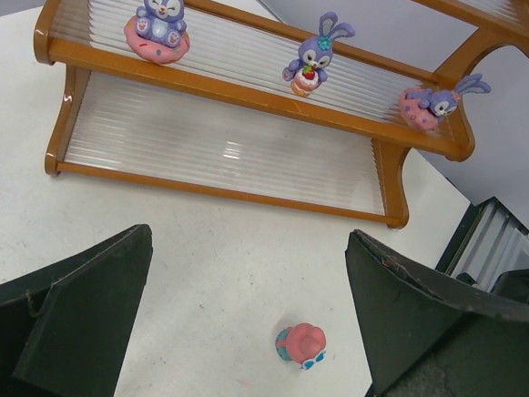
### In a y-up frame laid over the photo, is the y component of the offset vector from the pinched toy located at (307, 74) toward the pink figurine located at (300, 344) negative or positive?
negative

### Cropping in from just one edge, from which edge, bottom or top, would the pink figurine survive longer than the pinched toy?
top

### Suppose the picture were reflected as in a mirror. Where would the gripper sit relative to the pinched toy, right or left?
right

